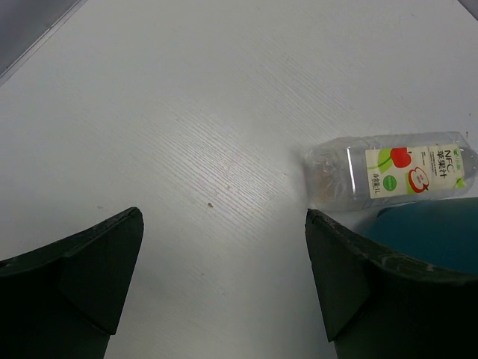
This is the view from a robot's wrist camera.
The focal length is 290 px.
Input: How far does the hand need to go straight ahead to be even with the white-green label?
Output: 124 millimetres
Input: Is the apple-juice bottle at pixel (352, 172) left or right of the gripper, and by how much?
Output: right: 127 millimetres
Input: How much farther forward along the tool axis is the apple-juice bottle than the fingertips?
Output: 117 millimetres
